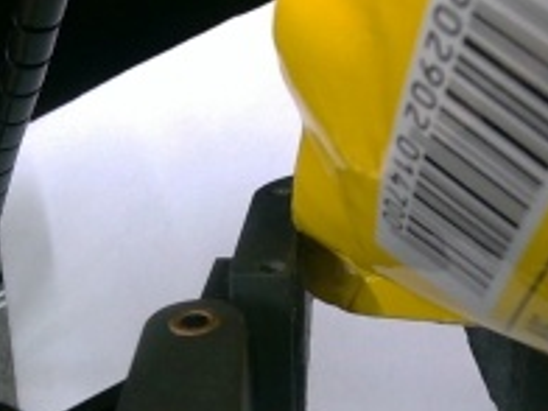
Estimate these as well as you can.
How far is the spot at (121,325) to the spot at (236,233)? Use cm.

6.5

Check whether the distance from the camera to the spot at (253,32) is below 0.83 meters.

Yep.

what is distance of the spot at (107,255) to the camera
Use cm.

31.0

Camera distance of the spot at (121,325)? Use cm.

28.0

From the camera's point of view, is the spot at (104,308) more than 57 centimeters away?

Nope.

